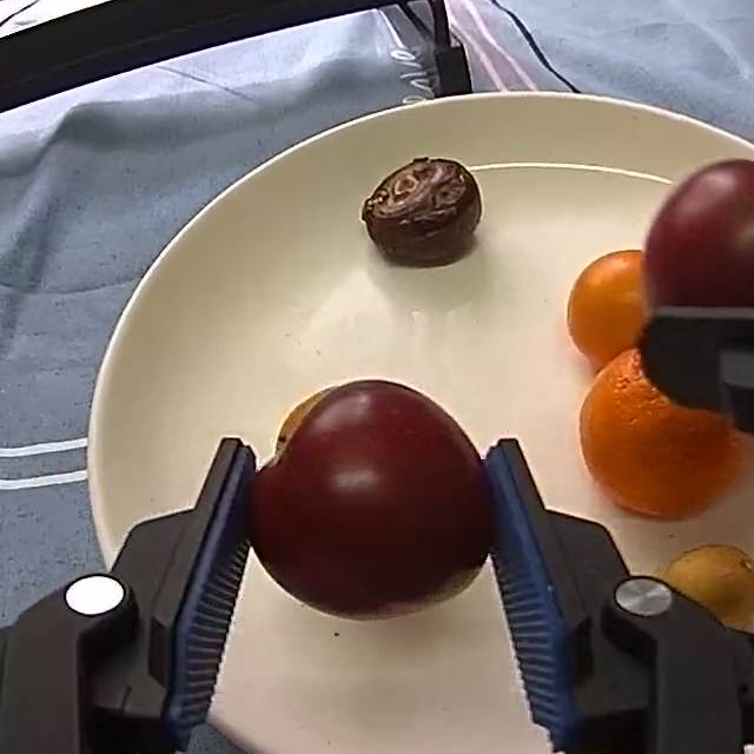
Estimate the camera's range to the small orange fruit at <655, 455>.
16.3 centimetres

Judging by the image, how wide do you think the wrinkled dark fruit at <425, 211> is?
4.2 centimetres

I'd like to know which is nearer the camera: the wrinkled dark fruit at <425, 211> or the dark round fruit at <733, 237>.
The dark round fruit

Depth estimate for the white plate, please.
24.9 centimetres

